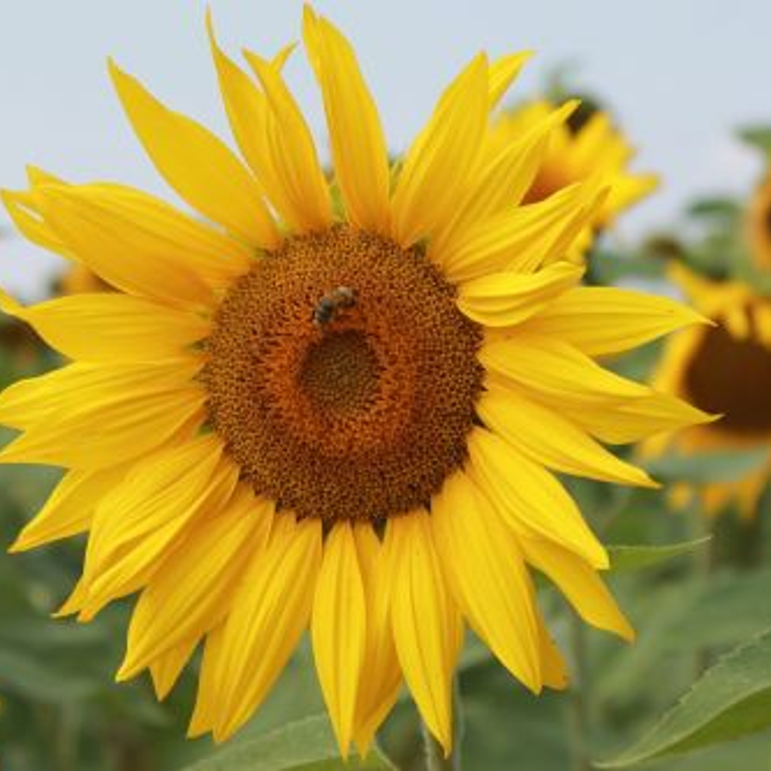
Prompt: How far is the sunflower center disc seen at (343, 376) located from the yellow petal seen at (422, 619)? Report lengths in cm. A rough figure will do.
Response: About 8 cm, straight-line.

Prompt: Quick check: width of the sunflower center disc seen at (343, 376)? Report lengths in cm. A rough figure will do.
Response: Maybe 7 cm.

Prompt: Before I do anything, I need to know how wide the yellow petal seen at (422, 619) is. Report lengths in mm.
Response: 18 mm wide.

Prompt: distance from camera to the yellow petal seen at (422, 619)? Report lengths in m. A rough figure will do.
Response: Close to 0.68 m.

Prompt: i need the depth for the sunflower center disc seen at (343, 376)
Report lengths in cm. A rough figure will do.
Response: Maybe 72 cm.

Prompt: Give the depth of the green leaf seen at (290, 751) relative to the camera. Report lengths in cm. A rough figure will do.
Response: 66 cm.

